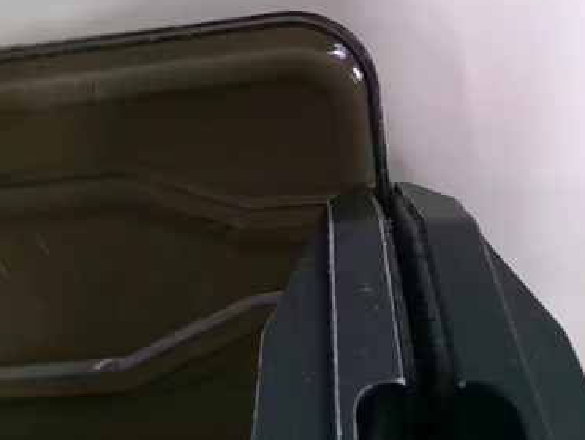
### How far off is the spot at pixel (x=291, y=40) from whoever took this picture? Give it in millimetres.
About 98 mm

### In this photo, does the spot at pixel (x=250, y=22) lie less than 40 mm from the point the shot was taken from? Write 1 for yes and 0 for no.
0

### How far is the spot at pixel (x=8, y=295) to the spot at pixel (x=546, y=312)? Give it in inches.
About 3.5 in

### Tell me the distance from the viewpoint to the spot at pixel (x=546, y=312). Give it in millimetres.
About 65 mm

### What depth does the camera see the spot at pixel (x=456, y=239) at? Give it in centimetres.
About 7.3 cm

